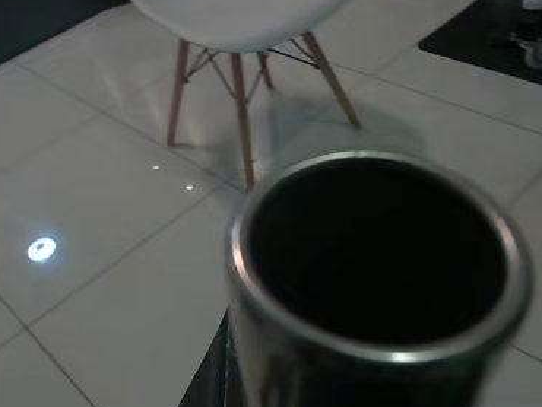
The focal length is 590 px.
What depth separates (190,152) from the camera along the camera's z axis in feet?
3.908

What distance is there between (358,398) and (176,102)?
1154 millimetres

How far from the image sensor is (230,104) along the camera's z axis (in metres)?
1.303

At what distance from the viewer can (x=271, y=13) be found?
3.143 ft

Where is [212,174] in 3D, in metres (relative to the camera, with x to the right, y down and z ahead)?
(-0.110, -0.054, 1.133)

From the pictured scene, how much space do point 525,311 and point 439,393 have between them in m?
0.013

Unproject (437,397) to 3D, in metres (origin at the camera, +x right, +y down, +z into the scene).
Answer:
(0.016, 0.019, 0.055)

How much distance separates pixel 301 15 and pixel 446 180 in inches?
36.40

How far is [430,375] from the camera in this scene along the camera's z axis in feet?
0.175

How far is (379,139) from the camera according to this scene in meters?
1.145

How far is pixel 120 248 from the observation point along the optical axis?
1020mm

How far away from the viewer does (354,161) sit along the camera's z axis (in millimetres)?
67

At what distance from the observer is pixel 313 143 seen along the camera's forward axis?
116.7 centimetres

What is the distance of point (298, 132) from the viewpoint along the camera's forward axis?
3.921ft

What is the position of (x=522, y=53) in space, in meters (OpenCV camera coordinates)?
(0.542, -0.322, 1.287)
